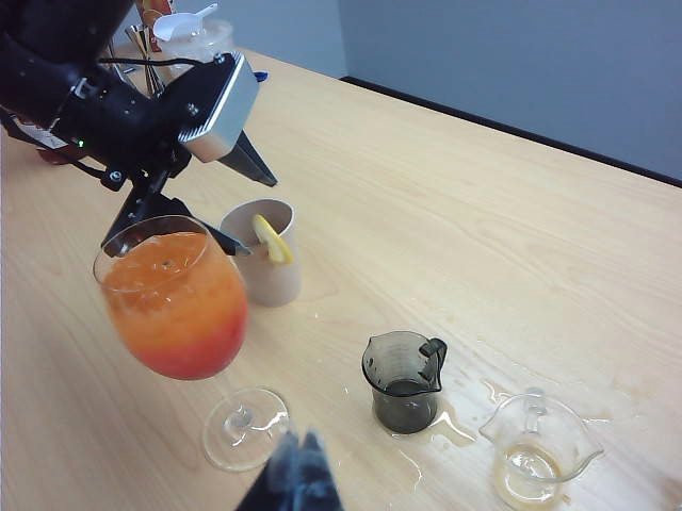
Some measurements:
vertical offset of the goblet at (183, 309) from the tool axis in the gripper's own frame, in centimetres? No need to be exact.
It's 8 centimetres down in the gripper's frame.
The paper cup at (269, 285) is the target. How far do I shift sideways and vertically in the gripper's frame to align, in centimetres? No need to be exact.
Go 8 centimetres left and 20 centimetres down.
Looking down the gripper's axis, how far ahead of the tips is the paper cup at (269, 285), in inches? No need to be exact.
Still 13 inches.
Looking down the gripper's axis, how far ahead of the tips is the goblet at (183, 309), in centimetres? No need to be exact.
About 15 centimetres.
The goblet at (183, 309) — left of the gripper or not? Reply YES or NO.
YES
